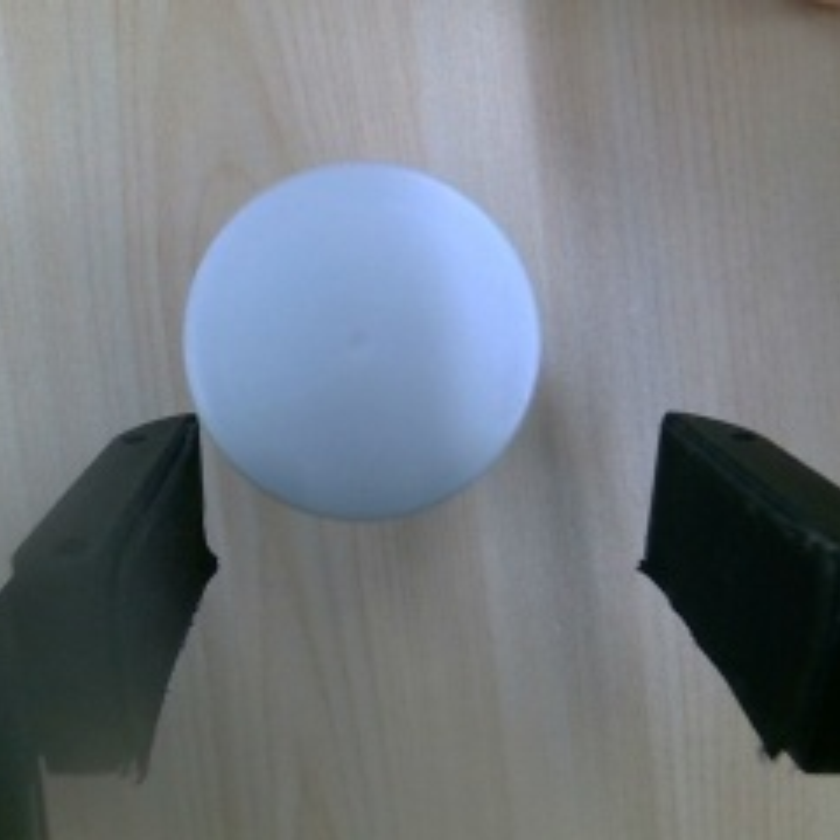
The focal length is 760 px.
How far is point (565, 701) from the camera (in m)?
0.147
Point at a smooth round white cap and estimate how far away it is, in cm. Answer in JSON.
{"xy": [362, 344], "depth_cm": 8.4}
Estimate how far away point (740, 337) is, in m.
0.136
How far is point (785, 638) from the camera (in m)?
0.071
